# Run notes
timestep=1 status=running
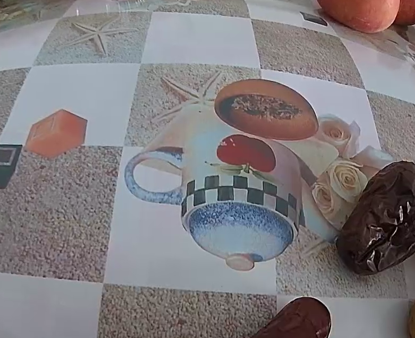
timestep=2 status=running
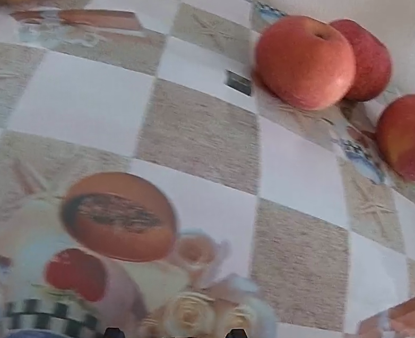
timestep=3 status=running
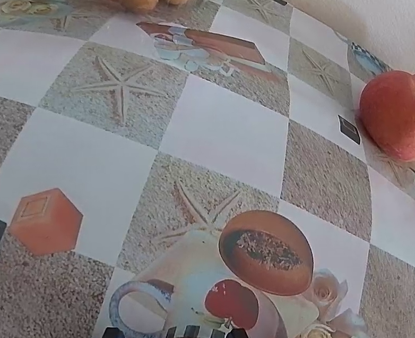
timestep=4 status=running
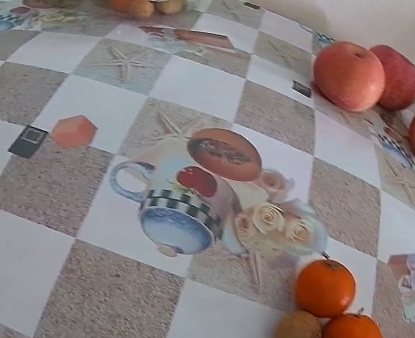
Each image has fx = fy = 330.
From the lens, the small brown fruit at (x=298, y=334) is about 0.152m away.
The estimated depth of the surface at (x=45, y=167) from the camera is 0.193m.
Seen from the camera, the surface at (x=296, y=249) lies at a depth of 0.205m.
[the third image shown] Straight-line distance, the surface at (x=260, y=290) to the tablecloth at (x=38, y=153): 0.124m.
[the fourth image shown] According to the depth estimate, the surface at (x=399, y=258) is 0.224m from the camera.
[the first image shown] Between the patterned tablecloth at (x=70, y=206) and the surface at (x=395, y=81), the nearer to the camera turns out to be the patterned tablecloth at (x=70, y=206).
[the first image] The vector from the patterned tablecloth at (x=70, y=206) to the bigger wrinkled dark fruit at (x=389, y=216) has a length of 0.132m.
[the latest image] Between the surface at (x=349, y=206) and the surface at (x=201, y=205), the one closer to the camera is the surface at (x=201, y=205).
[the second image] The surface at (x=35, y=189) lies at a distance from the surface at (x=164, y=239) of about 0.064m.
